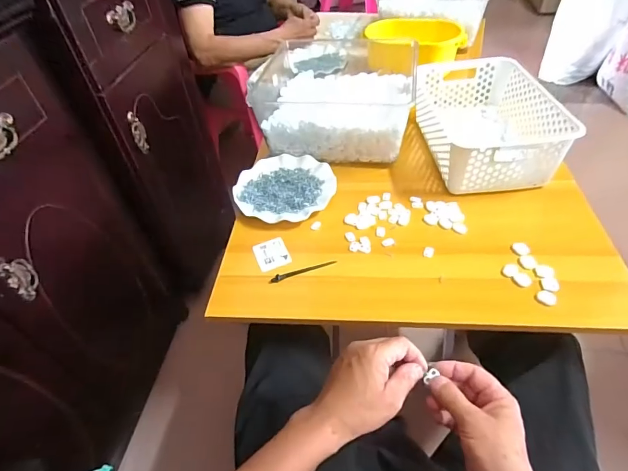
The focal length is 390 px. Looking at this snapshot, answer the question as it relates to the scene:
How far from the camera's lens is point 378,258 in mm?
600

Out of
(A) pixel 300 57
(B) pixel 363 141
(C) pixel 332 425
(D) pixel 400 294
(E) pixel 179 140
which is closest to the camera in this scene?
(C) pixel 332 425

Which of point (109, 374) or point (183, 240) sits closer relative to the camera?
point (109, 374)

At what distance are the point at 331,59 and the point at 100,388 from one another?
99.0cm

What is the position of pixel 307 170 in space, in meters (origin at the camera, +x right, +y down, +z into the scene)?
(-0.013, -0.126, 0.747)

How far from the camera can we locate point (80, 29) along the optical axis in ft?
2.108

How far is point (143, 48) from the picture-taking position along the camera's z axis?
817mm

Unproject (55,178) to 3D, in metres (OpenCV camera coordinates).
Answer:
(-0.436, -0.096, 0.650)

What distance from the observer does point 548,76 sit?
6.619ft

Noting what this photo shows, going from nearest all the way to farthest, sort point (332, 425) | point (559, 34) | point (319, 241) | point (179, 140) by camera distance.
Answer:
point (332, 425) < point (319, 241) < point (179, 140) < point (559, 34)

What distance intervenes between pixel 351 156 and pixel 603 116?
169.4 centimetres

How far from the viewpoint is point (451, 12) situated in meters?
1.049

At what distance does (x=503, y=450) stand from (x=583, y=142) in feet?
6.579

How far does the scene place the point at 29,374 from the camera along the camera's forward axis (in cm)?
62.7

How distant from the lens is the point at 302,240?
0.636m

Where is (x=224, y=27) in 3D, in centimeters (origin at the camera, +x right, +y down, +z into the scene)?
(-27.1, -63.0, 116.7)

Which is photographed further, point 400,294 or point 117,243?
point 117,243

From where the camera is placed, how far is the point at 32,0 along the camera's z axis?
56.7 cm

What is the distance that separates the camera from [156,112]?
0.868m

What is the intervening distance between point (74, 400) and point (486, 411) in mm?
723

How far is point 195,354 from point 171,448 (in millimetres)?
208

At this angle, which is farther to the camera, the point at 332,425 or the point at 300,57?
the point at 300,57

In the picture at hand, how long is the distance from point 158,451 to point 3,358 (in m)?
0.447
